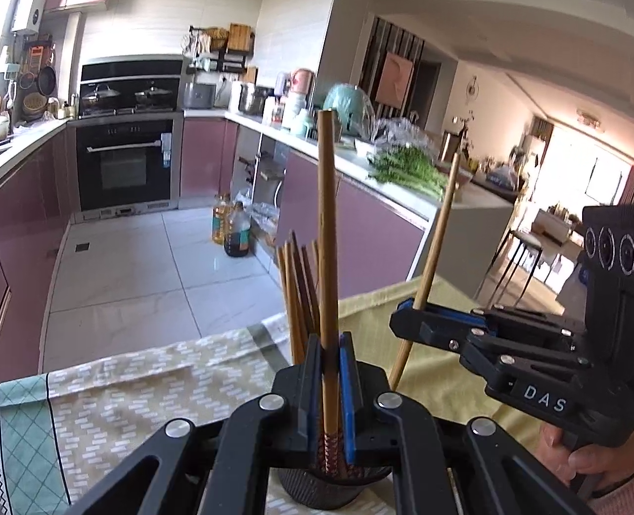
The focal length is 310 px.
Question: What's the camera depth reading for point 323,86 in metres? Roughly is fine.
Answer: 1.6 m

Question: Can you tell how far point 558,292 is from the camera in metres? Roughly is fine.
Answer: 3.1 m

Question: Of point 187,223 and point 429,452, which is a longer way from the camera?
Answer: point 187,223

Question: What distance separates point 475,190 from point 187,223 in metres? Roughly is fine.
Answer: 1.9 m

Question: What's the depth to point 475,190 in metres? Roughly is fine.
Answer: 1.1 m

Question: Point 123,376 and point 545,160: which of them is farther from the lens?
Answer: point 545,160

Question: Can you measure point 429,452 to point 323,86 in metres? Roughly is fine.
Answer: 1.9 m

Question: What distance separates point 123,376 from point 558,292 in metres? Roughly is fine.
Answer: 4.4 m

